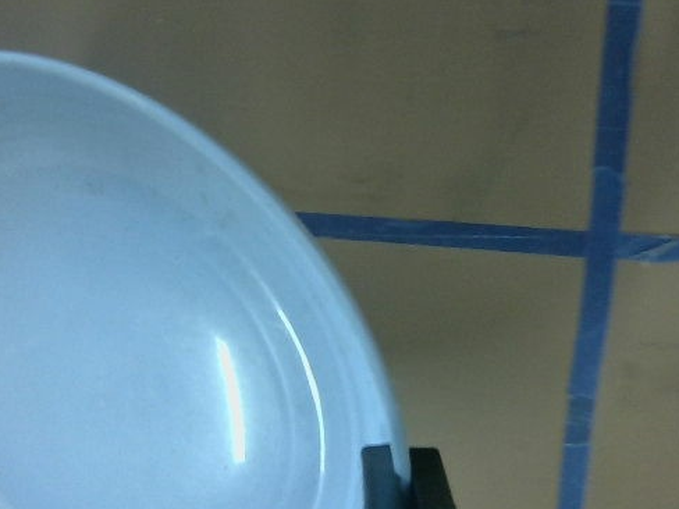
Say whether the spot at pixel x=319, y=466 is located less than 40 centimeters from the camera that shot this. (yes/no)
Yes.
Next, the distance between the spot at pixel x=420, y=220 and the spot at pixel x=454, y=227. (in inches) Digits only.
0.5
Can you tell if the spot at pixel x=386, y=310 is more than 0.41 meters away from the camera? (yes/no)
No.
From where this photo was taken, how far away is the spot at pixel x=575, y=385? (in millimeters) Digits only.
236
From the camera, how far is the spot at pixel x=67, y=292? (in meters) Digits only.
0.197
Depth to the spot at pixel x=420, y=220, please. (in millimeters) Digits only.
230
